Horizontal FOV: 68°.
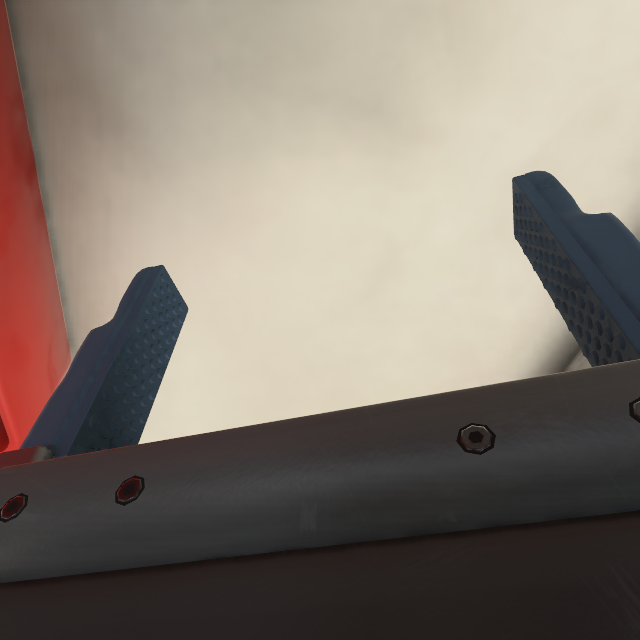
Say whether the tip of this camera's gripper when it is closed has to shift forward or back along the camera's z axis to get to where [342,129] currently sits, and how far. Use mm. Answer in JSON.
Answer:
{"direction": "forward", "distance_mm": 29}

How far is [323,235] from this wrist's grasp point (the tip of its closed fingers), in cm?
6.0

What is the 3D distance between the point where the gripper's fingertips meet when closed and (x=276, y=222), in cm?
6.3

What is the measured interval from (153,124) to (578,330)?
163 mm

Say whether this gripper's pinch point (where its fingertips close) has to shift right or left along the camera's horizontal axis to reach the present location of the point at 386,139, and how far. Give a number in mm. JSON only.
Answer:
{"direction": "right", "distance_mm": 22}

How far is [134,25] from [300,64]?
5.7 centimetres

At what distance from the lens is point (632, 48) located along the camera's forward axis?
0.163 meters

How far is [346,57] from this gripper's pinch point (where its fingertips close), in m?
0.071

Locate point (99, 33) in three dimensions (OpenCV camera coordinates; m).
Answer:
(-0.076, -0.098, 0.163)

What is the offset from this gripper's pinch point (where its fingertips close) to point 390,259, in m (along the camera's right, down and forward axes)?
(0.028, -0.005, 0.066)

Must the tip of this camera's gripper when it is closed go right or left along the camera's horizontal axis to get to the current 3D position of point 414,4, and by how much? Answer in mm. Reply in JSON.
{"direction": "right", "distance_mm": 27}

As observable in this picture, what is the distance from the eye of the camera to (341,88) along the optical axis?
173 mm

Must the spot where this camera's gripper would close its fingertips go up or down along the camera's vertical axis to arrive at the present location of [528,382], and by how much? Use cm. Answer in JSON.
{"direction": "down", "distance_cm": 3.1}

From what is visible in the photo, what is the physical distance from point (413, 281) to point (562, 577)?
0.186 m

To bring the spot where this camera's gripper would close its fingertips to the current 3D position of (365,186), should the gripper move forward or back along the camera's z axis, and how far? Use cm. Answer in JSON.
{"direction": "forward", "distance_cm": 4.3}

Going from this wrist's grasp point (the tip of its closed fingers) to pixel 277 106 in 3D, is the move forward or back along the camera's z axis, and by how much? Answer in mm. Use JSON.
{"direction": "forward", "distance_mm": 24}

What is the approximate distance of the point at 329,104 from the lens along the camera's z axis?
0.578 feet

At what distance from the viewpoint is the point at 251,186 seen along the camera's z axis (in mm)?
197

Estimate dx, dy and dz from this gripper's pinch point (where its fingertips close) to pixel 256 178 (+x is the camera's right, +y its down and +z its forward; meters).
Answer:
(-0.030, -0.035, 0.042)

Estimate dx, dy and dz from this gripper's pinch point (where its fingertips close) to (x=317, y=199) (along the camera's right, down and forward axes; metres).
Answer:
(-0.005, -0.028, 0.047)
